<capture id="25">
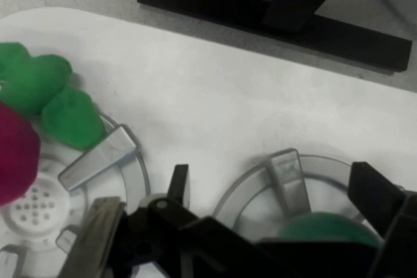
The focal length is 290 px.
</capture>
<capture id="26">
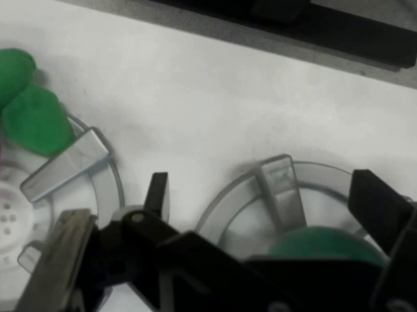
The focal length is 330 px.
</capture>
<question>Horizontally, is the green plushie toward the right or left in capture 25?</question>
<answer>Left</answer>
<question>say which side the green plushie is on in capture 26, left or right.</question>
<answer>Left</answer>
